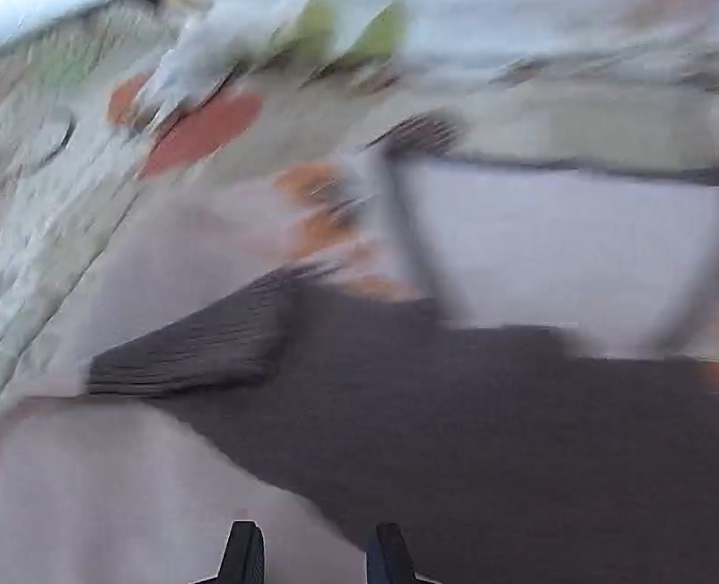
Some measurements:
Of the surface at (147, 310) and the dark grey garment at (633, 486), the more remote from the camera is the surface at (147, 310).
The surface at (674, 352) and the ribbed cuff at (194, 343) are 17.2 cm apart.
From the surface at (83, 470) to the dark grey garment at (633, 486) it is 18.4 cm.
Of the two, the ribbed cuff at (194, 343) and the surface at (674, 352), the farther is the ribbed cuff at (194, 343).
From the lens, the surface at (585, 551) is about 12.8 cm away.
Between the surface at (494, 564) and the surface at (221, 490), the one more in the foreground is the surface at (494, 564).
